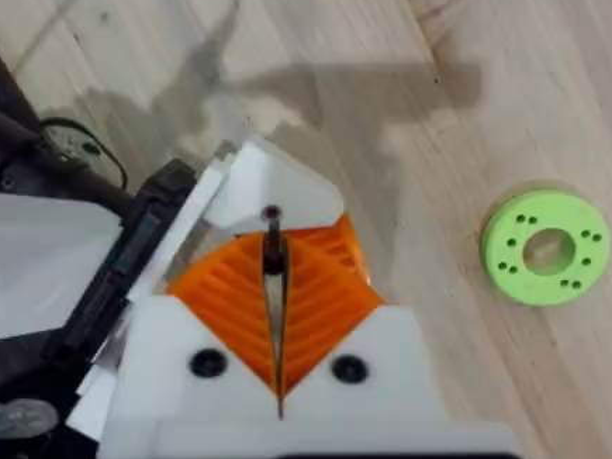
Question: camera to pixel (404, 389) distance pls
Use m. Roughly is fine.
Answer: 0.12 m from the camera.

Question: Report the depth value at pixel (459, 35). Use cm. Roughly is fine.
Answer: I'd estimate 37 cm.

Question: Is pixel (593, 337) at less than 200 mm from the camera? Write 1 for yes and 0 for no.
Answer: 0

